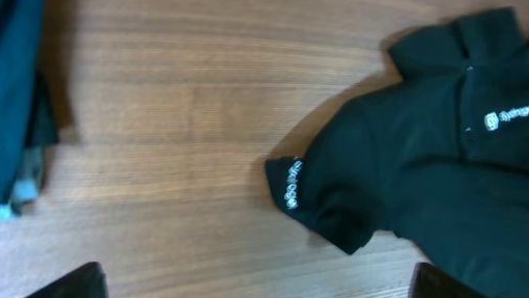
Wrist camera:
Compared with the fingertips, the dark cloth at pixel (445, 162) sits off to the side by 9.1 in right.
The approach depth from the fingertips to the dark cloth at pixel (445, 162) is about 12.1 in.
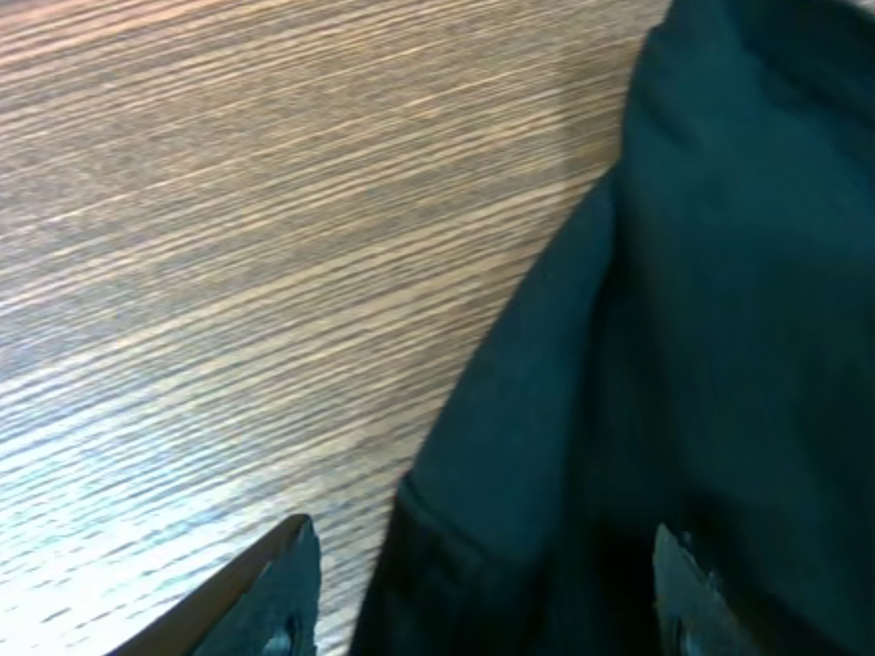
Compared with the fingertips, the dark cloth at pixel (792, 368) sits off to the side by 2.6 in right.
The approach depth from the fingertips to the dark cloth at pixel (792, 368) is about 1.9 in.
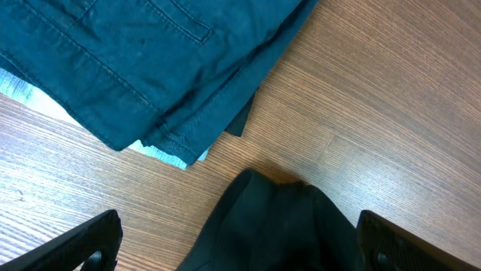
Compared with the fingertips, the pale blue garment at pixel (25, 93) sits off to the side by 7.1 in left.
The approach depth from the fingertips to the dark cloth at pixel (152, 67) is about 3.7 in.
